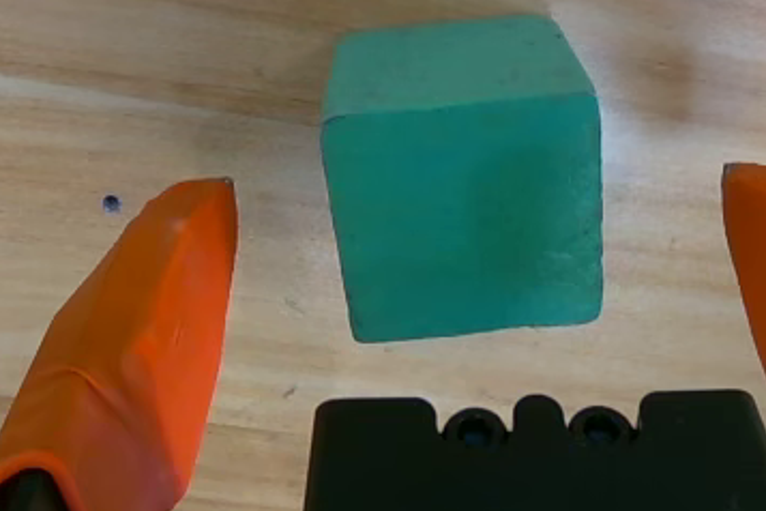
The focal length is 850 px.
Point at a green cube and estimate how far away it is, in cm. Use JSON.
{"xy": [462, 159], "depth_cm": 12.2}
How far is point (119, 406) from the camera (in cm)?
9.5
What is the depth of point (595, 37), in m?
0.157
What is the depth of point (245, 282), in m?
0.178
